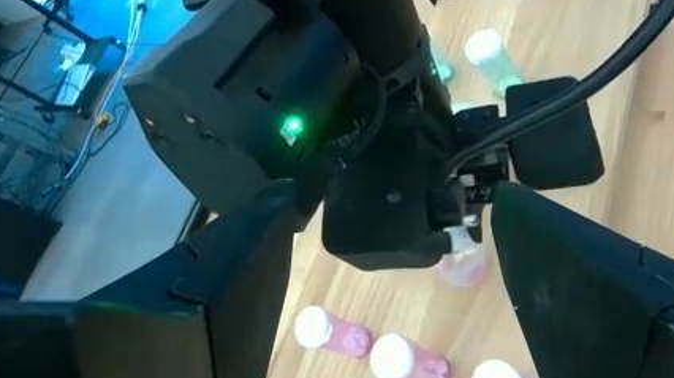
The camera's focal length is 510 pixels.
Prompt: so is the pink bottle at <323, 331> left of the tool tip or what
[a] No
[b] Yes
Response: [b]

Prompt: I'm the arm. In my wrist camera, how far is the pink bottle at <323, 331> above or below where I'm pointing?
[a] down 0.195 metres
[b] up 0.195 metres
Response: [a]

Prompt: In gripper-forward terms, how far away is the pink bottle at <323, 331> from the tips?
[a] 0.178 metres
[b] 0.292 metres
Response: [a]

